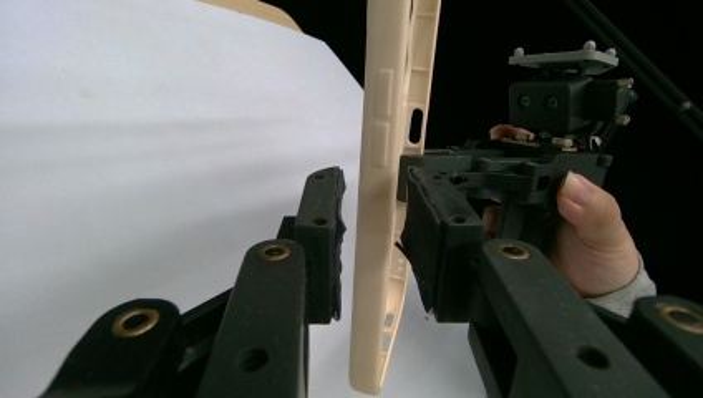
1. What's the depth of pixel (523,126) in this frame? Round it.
23 centimetres.
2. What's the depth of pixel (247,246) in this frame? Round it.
25 centimetres.
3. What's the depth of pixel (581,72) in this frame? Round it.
21 centimetres.
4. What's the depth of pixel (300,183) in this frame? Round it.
33 centimetres.
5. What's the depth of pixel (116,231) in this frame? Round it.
19 centimetres.
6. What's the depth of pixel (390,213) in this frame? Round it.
11 centimetres.
